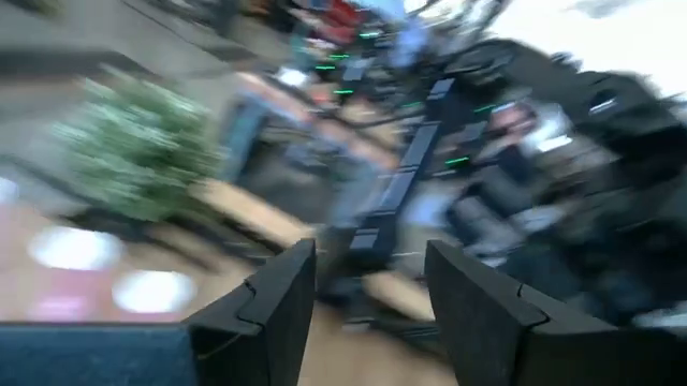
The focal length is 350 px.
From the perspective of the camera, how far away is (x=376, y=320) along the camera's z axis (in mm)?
568

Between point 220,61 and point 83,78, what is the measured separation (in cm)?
186.6

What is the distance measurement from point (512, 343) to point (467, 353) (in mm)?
19

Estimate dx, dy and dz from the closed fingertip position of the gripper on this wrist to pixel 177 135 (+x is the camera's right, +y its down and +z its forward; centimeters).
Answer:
(-19.4, -8.5, 27.0)

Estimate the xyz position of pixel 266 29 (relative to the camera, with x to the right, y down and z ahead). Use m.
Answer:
(-1.262, -2.663, 5.533)

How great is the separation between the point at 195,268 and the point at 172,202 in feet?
0.442

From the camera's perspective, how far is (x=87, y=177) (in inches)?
13.70

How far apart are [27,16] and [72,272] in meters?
3.442

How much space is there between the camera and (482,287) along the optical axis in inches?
2.86

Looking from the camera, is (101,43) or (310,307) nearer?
(310,307)

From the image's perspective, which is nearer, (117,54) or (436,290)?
(436,290)

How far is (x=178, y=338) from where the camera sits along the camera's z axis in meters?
0.034

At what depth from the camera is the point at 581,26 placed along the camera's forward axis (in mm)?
3009

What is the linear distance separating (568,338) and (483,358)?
1.05 inches

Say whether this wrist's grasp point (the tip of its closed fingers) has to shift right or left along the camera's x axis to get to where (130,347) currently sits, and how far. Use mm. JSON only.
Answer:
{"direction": "left", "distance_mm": 32}

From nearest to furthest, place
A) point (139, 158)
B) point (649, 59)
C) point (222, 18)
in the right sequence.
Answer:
point (139, 158), point (649, 59), point (222, 18)

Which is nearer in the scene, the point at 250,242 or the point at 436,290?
the point at 436,290

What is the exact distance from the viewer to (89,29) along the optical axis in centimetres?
290.8

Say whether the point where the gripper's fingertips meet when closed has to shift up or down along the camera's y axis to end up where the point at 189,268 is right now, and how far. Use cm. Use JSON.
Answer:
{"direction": "down", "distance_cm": 8.3}

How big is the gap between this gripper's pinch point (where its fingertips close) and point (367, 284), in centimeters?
47.4

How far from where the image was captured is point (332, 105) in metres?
1.602

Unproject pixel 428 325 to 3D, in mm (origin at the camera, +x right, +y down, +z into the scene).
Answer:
(137, 214, 573)

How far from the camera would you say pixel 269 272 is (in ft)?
0.261

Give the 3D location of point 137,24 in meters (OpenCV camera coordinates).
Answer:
(-2.175, -1.800, 3.603)

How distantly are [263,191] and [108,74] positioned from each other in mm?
1539

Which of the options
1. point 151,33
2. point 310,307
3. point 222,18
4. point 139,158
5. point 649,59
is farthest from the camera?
point 222,18

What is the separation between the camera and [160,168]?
14.87 inches
